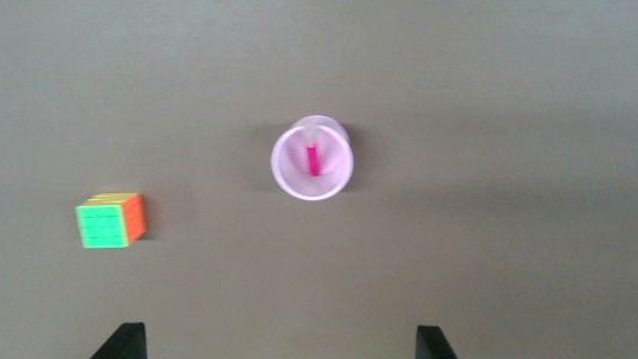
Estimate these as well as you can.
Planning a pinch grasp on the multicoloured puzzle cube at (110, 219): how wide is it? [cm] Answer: Looks like 8.5 centimetres.
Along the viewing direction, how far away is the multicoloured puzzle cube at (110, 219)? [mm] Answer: 603 millimetres from the camera.
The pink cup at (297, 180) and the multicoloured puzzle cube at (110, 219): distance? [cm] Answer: They're about 25.5 centimetres apart.
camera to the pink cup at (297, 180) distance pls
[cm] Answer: Around 57.2 centimetres.
